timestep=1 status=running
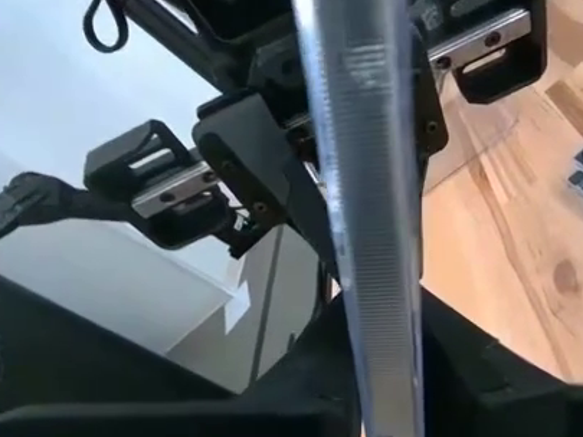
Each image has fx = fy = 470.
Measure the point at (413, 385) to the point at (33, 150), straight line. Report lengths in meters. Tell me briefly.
The point at (413, 385) and the point at (33, 150) are 2.493m apart.
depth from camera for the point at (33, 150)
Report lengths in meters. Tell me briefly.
The point at (33, 150) lies at roughly 2.236m from the camera.
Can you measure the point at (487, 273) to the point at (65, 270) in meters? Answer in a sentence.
Going straight from the point at (487, 273) to the point at (65, 270) covers 2.467m.
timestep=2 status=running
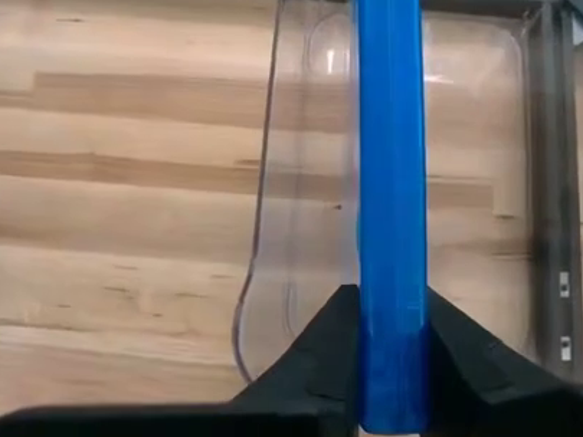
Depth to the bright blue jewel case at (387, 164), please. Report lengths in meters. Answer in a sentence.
In this image, the depth of the bright blue jewel case at (387, 164) is roughly 0.091m.
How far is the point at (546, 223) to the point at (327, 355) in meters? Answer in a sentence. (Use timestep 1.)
The actual distance between the point at (546, 223) and the point at (327, 355) is close to 0.347m.
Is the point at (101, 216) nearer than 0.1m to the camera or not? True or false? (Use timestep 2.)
false
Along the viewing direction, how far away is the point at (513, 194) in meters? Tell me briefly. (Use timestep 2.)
The depth at the point at (513, 194) is 0.287m.
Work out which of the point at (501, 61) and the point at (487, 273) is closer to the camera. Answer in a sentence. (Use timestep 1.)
Weighing the point at (501, 61) against the point at (487, 273) for camera distance, the nearer is the point at (501, 61).
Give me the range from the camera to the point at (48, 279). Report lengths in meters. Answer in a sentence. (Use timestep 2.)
The picture puts the point at (48, 279) at a depth of 0.290m.
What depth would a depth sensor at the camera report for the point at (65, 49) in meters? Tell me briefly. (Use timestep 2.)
The camera is separated from the point at (65, 49) by 0.324m.
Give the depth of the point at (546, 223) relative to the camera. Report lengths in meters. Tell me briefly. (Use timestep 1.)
The point at (546, 223) appears at a camera distance of 0.354m.
